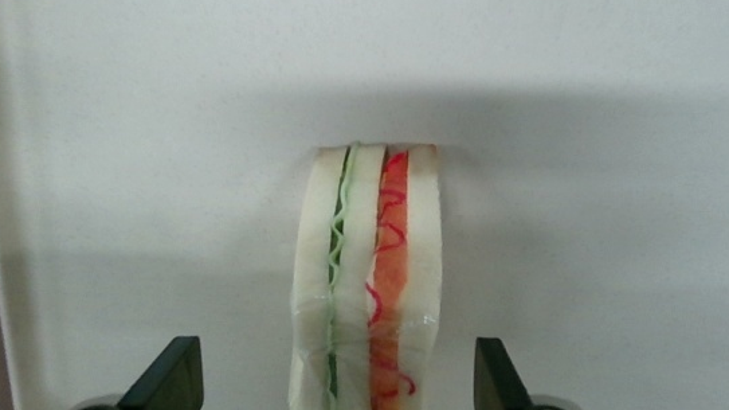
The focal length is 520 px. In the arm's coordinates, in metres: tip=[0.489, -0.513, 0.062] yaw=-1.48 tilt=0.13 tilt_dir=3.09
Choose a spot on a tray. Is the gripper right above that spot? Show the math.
Tray: pixel (592, 28)
Where the gripper would land: (342, 350)
Error right in the image ≈ 0.090 m
Error up in the image ≈ 0.096 m
Image right, in the arm's axes = (cos(yaw), sin(yaw)) = (cos(-1.48), sin(-1.48)) = (0.091, -0.996)
Image up, in the arm's axes = (-sin(yaw), cos(yaw)) = (0.996, 0.091)
Move = error right * image right + error up * image up = 0.090 * (0.091, -0.996) + 0.096 * (0.996, 0.091) = (0.104, -0.081) m
Target = tip + move = (0.489, -0.513) + (0.104, -0.081) = (0.593, -0.594) m
Length of the move = sqrt(0.104^2 + (-0.081)^2) = 0.132 m
Lined up (within 0.02 m)? 0.132 >= 0.02, so no
